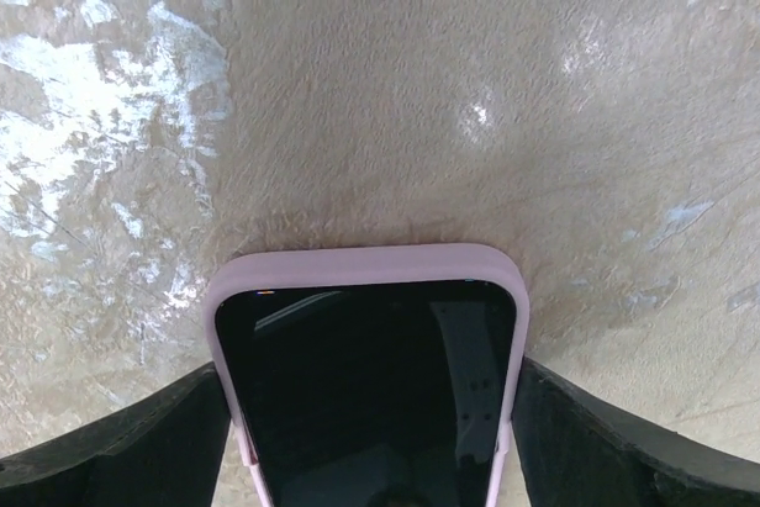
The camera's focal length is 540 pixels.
<question>Is the phone located at column 367, row 338 less than 10 millimetres away from the gripper tips or not?
1: Yes
2: No</question>
<answer>2</answer>
<question>the pink case located at column 330, row 268 less than 30 millimetres from the end effector fingertips
1: Yes
2: No</question>
<answer>2</answer>
